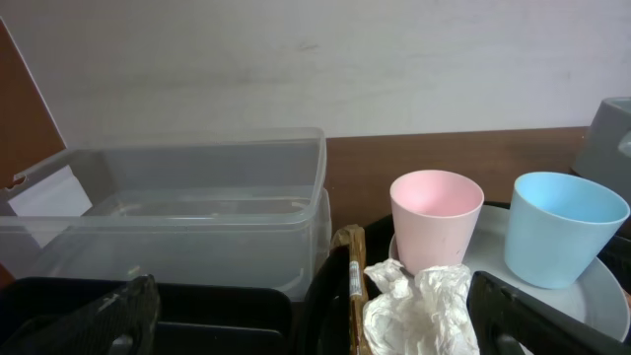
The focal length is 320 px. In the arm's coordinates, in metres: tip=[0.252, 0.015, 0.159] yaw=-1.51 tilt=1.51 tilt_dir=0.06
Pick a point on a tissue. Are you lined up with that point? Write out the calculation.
Tissue: at (419, 311)
Spot straight below the gripper: below the picture
Offset right in the picture ≈ 0.066 m
Offset up in the picture ≈ 0.083 m
Picture right, in the arm's axes = (cos(yaw), sin(yaw)) = (cos(-1.51), sin(-1.51)) = (0.061, -0.998)
Picture up, in the arm's axes = (-sin(yaw), cos(yaw)) = (0.998, 0.061)
Move = offset right * picture right + offset up * picture up = 0.066 * (0.061, -0.998) + 0.083 * (0.998, 0.061) = (0.087, -0.061) m
New position = tip + move = (0.252, 0.015) + (0.087, -0.061) = (0.339, -0.046) m
Distance to move = sqrt(0.087^2 + (-0.061)^2) = 0.106 m
Lined up (within 0.02 m)? 0.106 >= 0.02, so no
